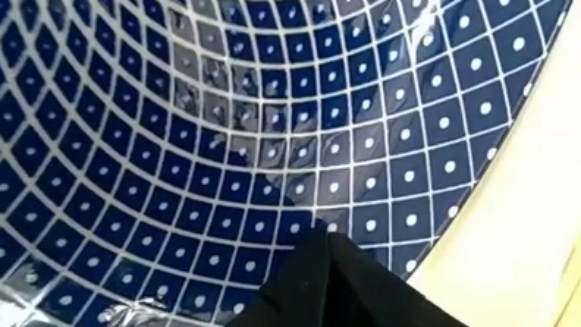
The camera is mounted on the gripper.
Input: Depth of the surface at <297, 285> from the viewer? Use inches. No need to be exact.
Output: 3 in
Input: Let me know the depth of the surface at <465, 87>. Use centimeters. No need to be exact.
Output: 12 cm
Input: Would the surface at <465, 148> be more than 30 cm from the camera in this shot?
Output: no
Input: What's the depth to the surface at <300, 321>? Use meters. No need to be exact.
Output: 0.07 m
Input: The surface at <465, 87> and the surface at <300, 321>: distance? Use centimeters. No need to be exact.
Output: 8 cm
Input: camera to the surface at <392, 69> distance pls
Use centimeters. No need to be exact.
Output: 12 cm
